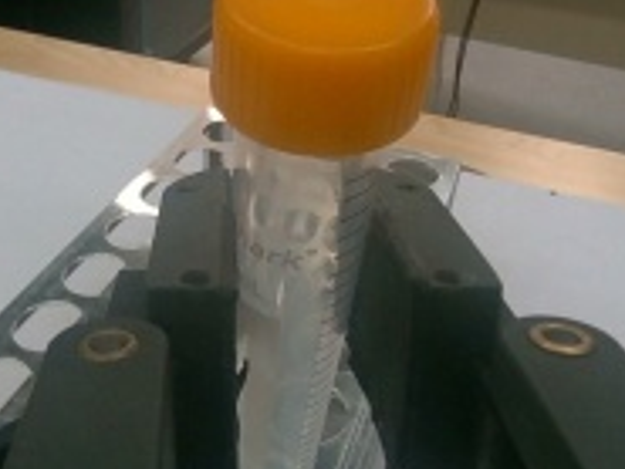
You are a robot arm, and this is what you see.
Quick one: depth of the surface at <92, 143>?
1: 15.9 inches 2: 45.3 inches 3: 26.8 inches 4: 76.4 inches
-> 1: 15.9 inches
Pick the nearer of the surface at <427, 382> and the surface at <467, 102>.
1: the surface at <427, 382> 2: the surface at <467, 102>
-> 1: the surface at <427, 382>
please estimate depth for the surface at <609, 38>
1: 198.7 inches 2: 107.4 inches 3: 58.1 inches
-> 3: 58.1 inches
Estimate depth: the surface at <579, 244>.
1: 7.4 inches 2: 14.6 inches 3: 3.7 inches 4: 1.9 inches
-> 2: 14.6 inches
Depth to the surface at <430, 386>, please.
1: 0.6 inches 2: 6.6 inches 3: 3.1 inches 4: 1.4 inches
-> 3: 3.1 inches
